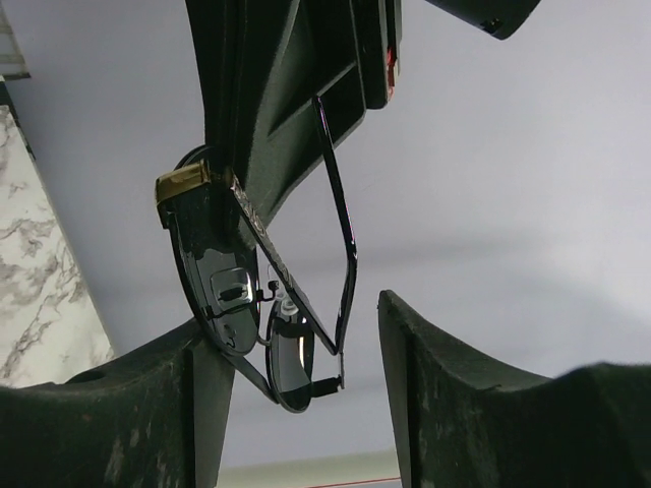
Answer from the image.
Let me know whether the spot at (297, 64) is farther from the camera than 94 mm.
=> Yes.
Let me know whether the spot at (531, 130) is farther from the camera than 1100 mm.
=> No.
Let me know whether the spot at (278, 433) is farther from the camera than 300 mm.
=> Yes.
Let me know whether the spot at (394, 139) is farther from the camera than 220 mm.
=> Yes.
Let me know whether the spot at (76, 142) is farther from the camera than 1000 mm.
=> No.
